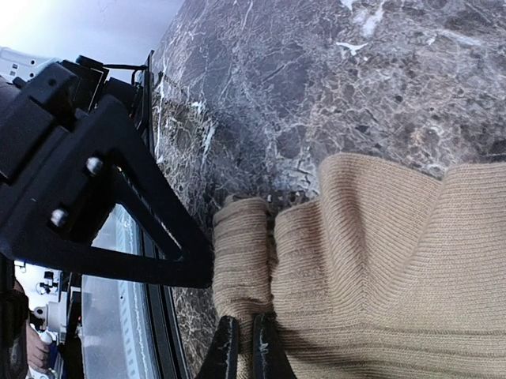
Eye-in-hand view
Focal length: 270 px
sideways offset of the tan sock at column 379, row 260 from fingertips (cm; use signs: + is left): -3.9
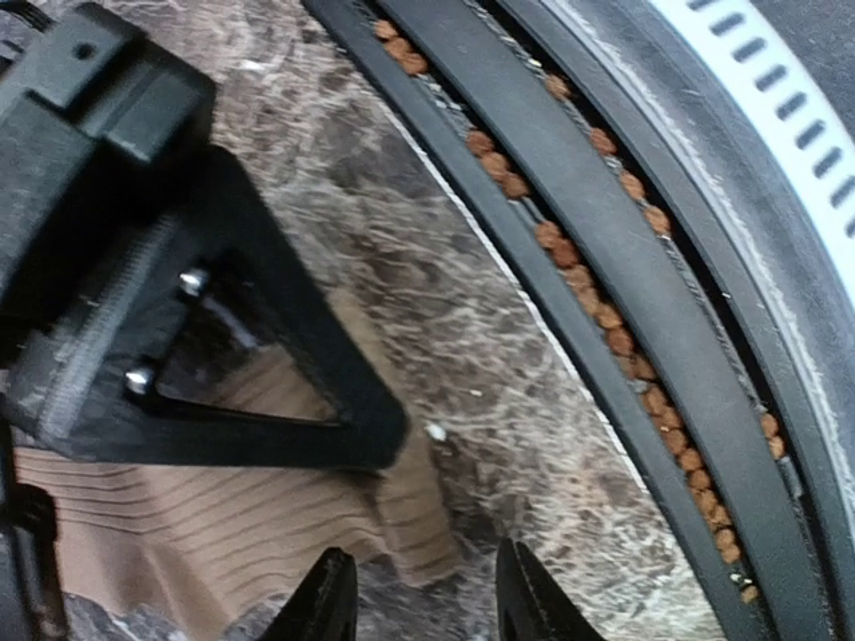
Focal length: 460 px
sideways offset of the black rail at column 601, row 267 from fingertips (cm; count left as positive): -4.7
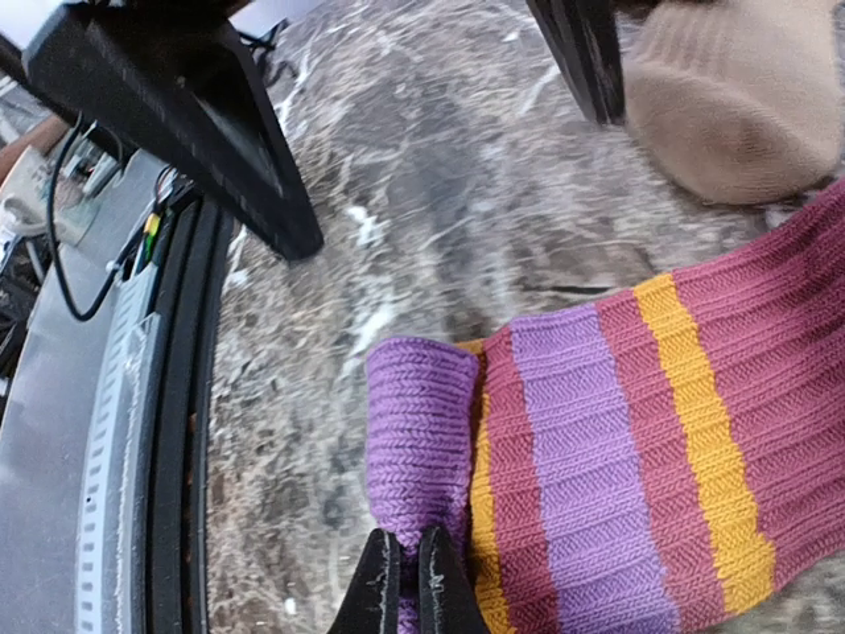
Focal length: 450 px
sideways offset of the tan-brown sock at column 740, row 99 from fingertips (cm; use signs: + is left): -8.5
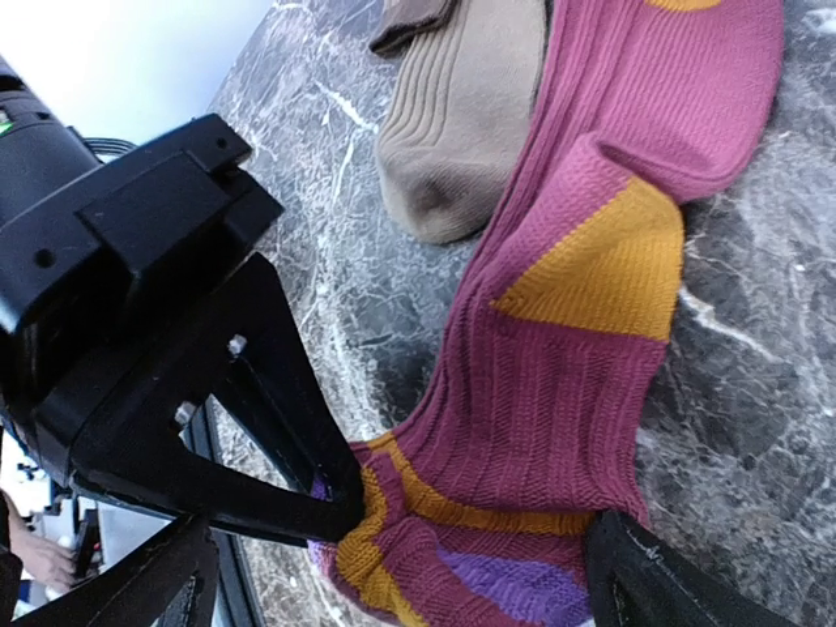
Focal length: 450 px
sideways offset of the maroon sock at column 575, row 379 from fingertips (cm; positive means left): -4.0
